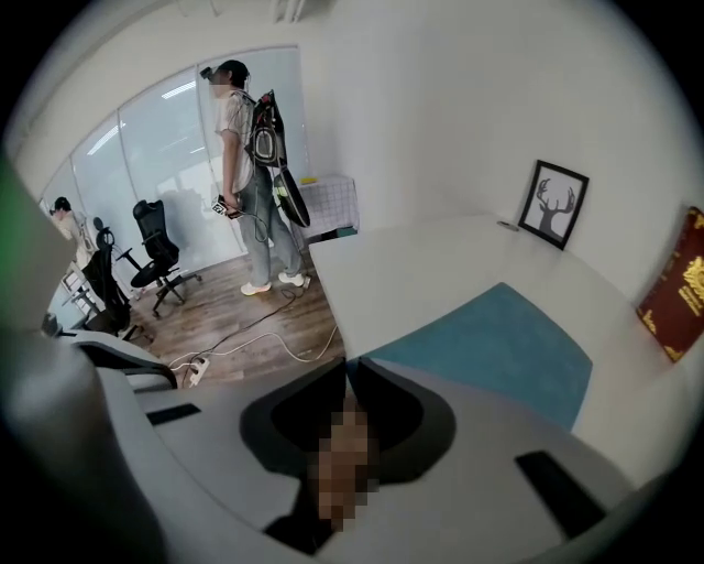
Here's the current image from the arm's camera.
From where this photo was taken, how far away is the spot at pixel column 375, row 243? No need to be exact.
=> ~0.26 metres
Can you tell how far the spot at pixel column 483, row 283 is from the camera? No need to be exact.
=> ~0.18 metres
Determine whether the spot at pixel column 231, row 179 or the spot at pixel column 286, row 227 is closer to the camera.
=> the spot at pixel column 231, row 179
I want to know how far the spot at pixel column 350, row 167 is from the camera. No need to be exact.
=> ~1.34 metres
